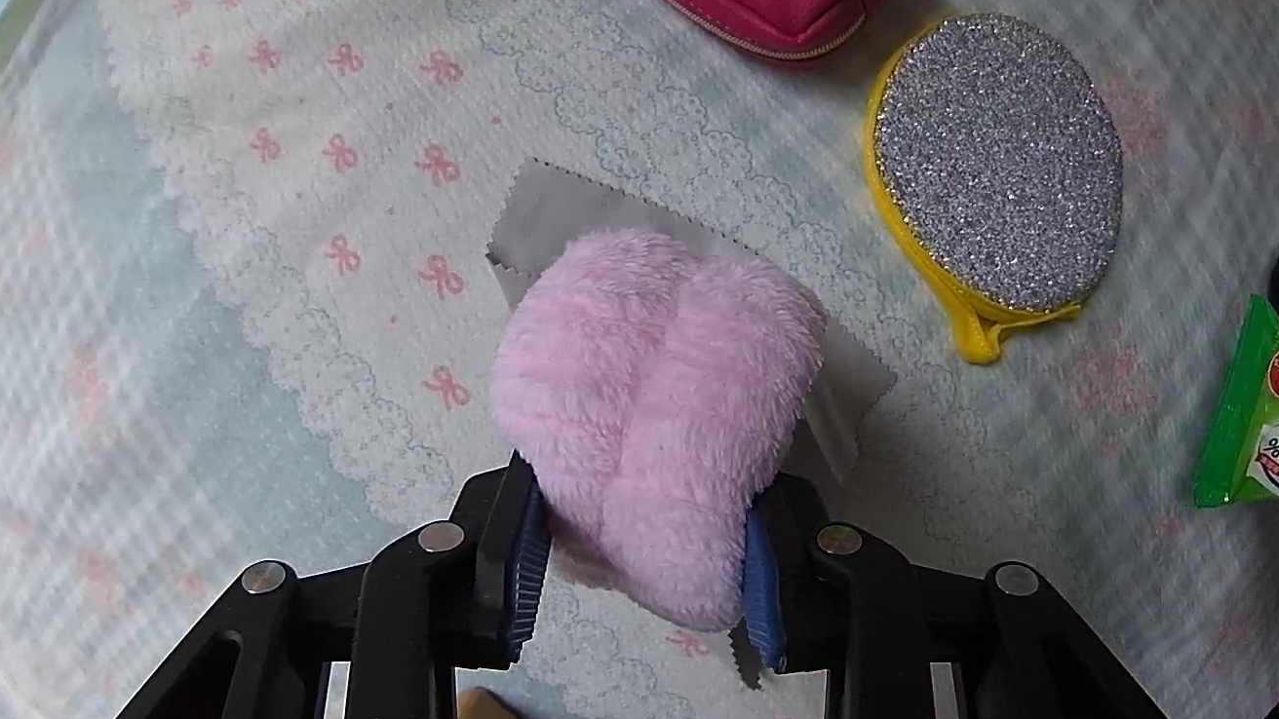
How wide do my fingers need to spread to hold the pink plush roll located at <654, 375> (metres)?
The pink plush roll located at <654, 375> is approximately 0.048 metres in width.
From where this photo was taken, how far away is the grey cleaning cloth located at <552, 208> (metres)?
The z-distance from the camera to the grey cleaning cloth located at <552, 208> is 0.191 metres.
